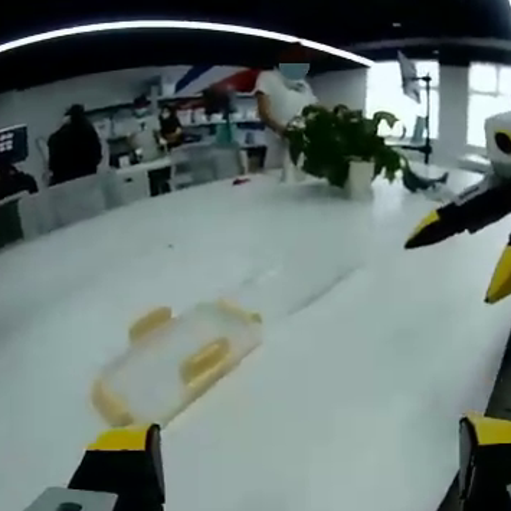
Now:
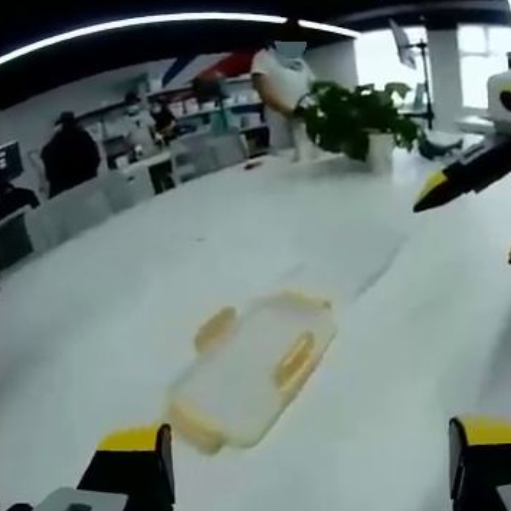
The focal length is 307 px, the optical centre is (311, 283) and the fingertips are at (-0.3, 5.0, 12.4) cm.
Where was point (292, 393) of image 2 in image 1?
[200, 391]
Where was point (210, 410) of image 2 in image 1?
[126, 394]
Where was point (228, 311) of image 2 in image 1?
[163, 311]
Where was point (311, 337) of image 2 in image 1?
[226, 343]
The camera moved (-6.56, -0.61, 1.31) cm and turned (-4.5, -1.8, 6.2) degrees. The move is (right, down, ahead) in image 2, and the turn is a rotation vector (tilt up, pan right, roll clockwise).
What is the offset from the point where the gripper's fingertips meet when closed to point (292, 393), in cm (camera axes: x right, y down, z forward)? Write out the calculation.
In image 1: (200, 391)
Lens distortion: too large to triangulate
Depth ≈ 24.4 cm
Right of the camera ≈ -1.5 cm
Down from the camera ≈ 9.2 cm
Offset = (right, down, depth) - fingertips = (-1.5, 9.2, 24.4) - (-0.3, 5.0, 12.4) = (-1.2, 4.2, 12.0) cm
Between the fingers? no
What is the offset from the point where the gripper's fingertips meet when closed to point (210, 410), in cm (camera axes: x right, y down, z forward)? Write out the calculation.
In image 1: (126, 394)
Lens distortion: too large to triangulate
Depth ≈ 24.2 cm
Right of the camera ≈ -8.8 cm
Down from the camera ≈ 11.1 cm
Offset = (right, down, depth) - fingertips = (-8.8, 11.1, 24.2) - (-0.3, 5.0, 12.4) = (-8.5, 6.1, 11.8) cm
Between the fingers? no
